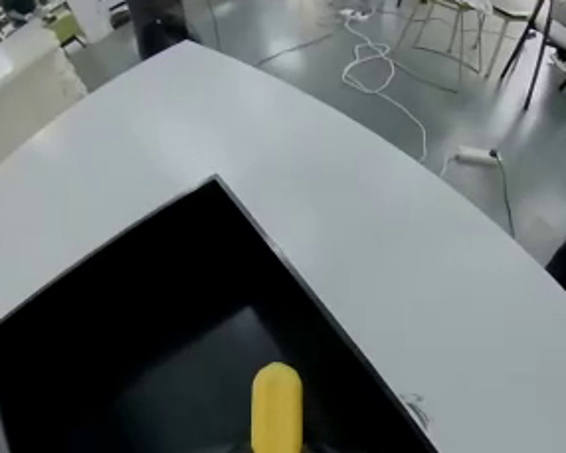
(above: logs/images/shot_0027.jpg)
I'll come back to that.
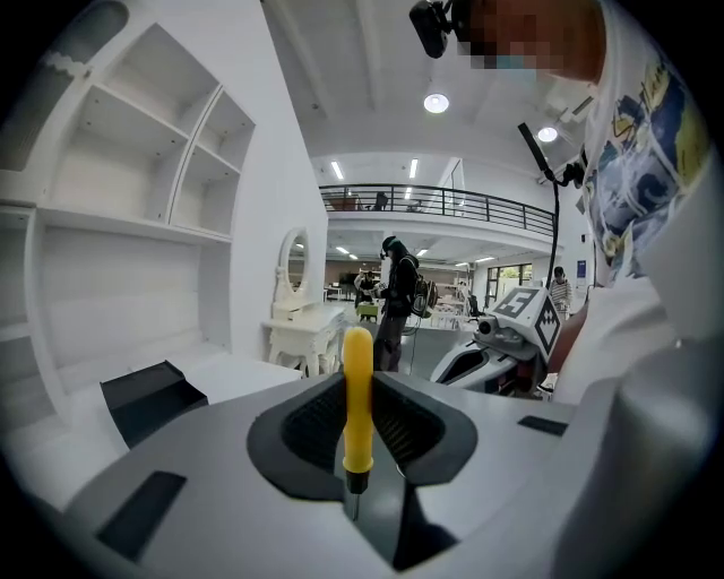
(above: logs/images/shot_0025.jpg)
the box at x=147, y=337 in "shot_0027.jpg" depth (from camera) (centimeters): 14
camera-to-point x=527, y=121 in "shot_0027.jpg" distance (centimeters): 143
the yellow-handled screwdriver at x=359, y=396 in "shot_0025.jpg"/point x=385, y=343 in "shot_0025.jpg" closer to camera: yellow-handled screwdriver at x=359, y=396 in "shot_0025.jpg"
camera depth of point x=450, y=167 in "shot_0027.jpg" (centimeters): 123
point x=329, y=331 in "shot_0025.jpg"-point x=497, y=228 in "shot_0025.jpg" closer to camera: point x=329, y=331 in "shot_0025.jpg"
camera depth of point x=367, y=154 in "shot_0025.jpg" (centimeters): 390
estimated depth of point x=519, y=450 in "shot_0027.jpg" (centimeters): 9
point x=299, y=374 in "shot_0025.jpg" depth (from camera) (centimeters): 59
